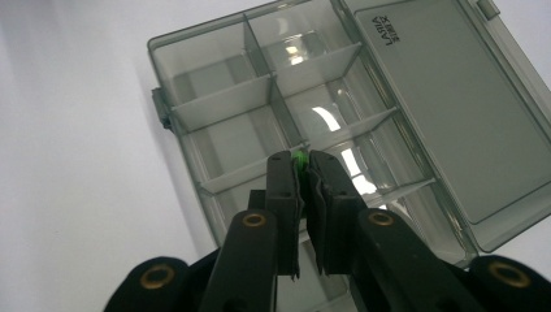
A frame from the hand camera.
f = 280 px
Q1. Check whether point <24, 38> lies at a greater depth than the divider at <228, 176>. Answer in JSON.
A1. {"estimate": true}

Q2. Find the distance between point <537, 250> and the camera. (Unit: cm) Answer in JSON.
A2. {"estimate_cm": 20.5}

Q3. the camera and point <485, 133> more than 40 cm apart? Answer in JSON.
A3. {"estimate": false}

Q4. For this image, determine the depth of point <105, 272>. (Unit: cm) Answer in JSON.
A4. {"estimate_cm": 17.9}

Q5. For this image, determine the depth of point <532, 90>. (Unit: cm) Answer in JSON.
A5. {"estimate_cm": 22.5}

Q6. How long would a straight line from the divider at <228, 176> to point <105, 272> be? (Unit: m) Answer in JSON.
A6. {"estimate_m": 0.105}

